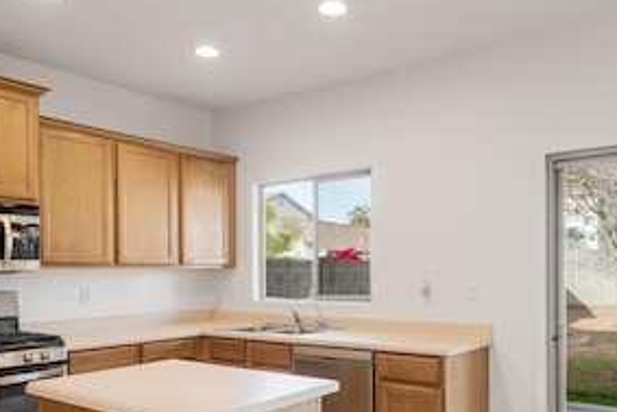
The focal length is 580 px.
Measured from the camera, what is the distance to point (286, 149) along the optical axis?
4849mm

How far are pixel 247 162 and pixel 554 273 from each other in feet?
9.06

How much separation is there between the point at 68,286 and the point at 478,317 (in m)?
2.88

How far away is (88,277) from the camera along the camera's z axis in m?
4.42

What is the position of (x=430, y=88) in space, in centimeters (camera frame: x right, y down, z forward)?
(84, -77, 400)

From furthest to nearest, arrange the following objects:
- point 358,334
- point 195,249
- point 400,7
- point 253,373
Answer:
point 195,249 → point 358,334 → point 400,7 → point 253,373

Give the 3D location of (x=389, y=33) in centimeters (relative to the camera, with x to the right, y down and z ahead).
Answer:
(50, -101, 363)

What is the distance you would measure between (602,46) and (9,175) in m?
3.50

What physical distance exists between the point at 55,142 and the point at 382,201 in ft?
7.27

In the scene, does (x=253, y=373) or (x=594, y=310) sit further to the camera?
(x=594, y=310)

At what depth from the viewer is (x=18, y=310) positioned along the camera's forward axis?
3940 mm

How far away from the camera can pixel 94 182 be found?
422 cm

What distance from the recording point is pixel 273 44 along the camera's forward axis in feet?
12.7

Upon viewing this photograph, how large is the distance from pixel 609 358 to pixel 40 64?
13.9 ft

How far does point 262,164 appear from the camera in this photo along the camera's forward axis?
502 cm

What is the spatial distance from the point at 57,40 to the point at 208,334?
84.9 inches

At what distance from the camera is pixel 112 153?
4.34 metres

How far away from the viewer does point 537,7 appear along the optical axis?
3.23 m

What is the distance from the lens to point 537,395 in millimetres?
3282

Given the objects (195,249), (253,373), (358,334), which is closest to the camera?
(253,373)

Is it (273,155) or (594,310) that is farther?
(273,155)

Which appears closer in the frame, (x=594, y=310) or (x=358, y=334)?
(x=594, y=310)

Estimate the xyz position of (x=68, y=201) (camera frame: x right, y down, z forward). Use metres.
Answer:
(-1.58, 0.00, 4.06)
